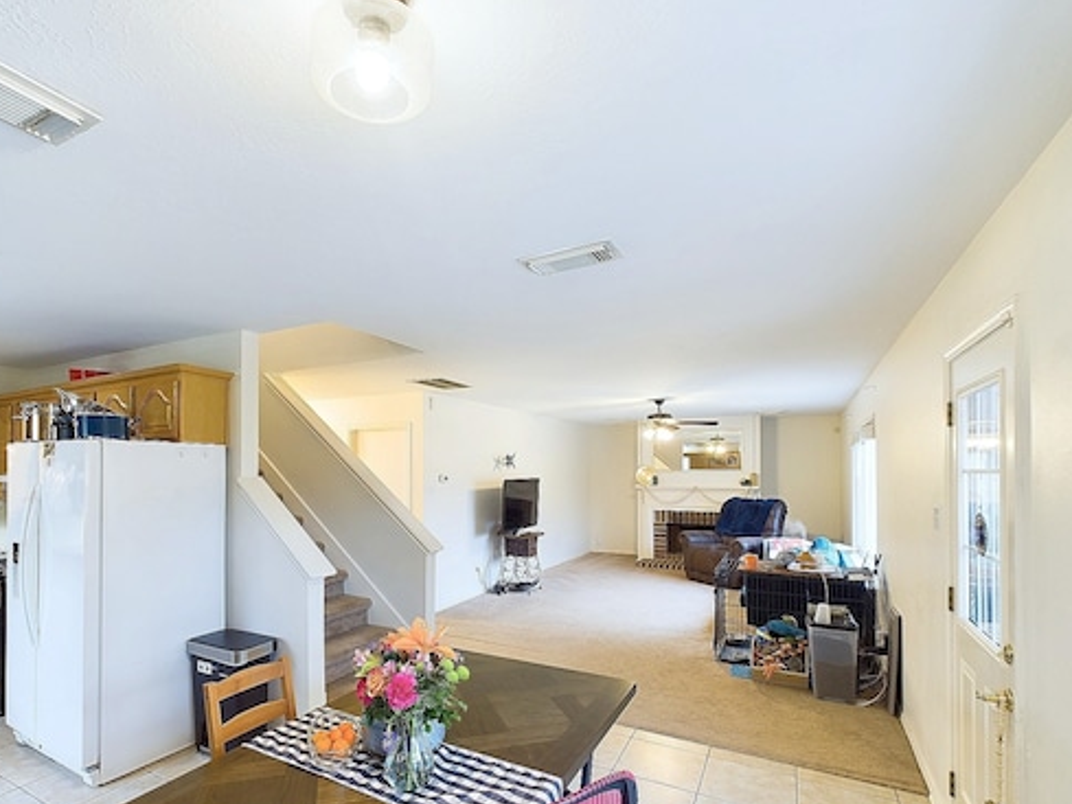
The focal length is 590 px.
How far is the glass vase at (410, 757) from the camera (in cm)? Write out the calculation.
Endpoints: (412, 717), (412, 795)
Actual size ≈ 19.4 cm
Apparent size = 795 - 717 = 78 px
Distance from the camera = focal length · actual size / apparent size = 590 · 19.4 / 78 = 146.7 cm
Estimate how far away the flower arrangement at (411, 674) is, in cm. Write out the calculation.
Endpoints: (354, 674), (470, 674)
Actual size ≈ 30.3 cm
Apparent size = 470 - 354 = 116 px
Distance from the camera = focal length · actual size / apparent size = 590 · 30.3 / 116 = 154.1 cm
